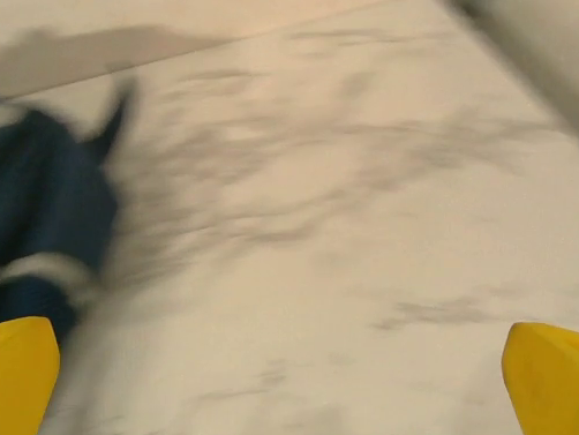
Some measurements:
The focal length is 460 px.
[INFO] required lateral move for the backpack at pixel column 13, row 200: left
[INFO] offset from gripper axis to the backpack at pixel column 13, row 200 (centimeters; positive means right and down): -17, 6
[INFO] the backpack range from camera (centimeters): 29
